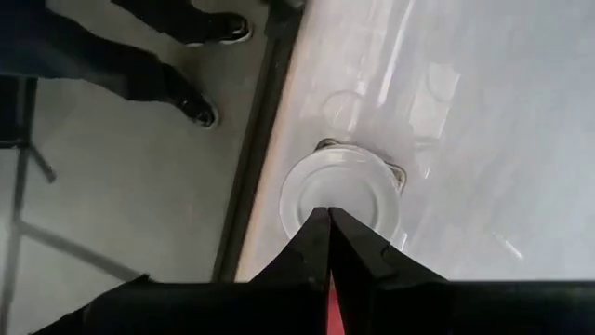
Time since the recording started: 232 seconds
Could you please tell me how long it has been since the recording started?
It has been 232 seconds since the recording started.
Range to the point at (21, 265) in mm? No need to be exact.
About 1501 millimeters.
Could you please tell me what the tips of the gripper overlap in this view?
A pale, round, lid-like object
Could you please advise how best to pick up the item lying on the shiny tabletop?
Grip it gently by its rim
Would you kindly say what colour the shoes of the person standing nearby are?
The shoes are black with pale edges along the soles.
